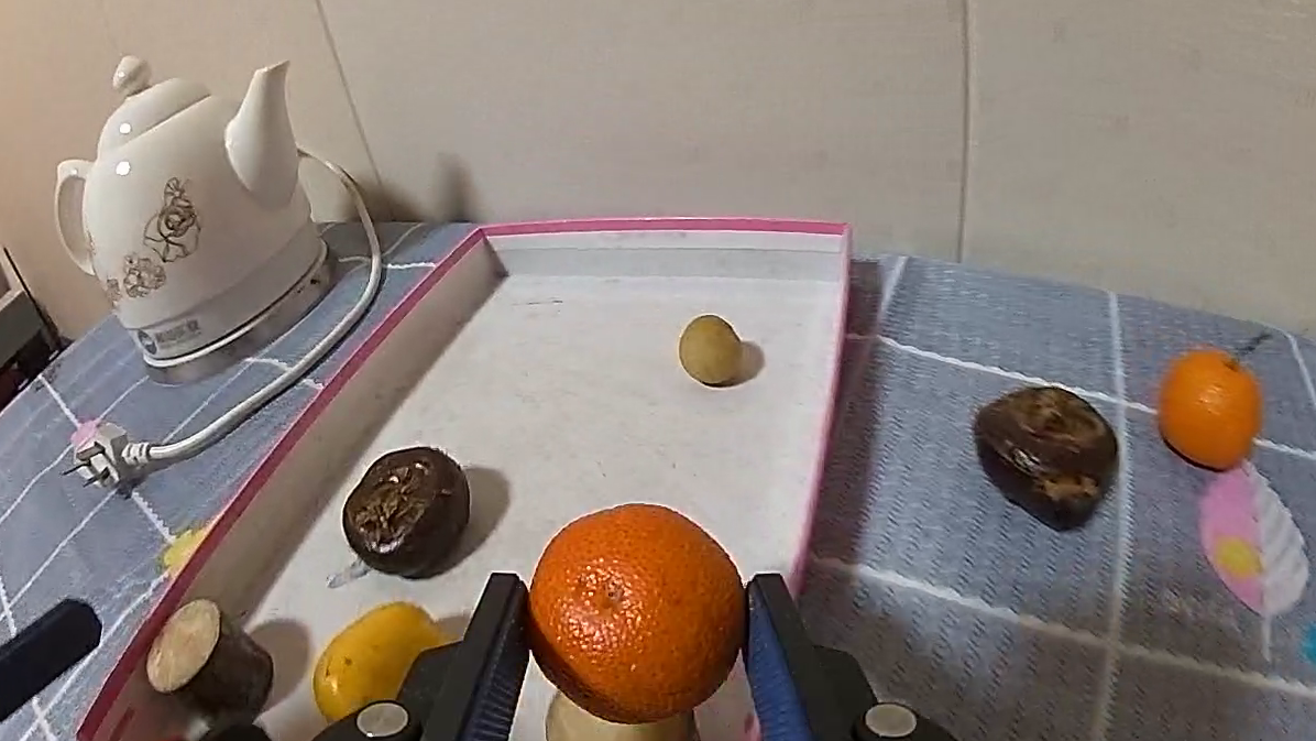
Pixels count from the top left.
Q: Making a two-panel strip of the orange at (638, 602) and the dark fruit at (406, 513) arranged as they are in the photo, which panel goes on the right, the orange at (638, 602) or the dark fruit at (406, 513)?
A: The orange
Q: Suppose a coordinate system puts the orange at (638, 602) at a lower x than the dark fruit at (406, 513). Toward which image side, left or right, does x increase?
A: Left
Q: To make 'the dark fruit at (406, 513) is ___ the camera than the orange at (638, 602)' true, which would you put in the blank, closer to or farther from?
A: Farther from
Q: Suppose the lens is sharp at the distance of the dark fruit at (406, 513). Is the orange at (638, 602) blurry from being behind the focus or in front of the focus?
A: In front of the focus
